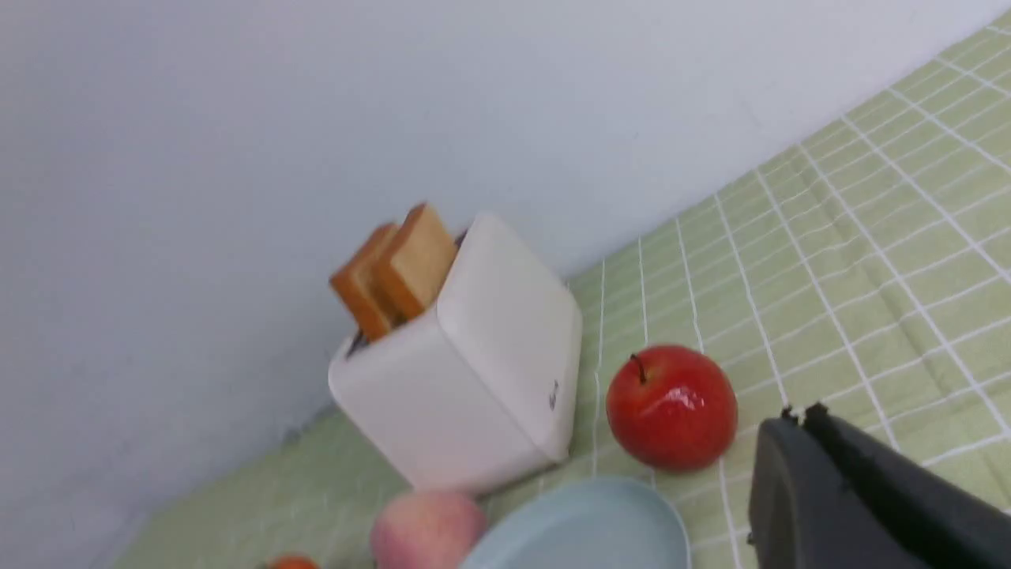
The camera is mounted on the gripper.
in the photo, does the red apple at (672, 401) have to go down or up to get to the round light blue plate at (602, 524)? Down.
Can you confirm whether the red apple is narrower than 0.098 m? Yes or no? Yes.
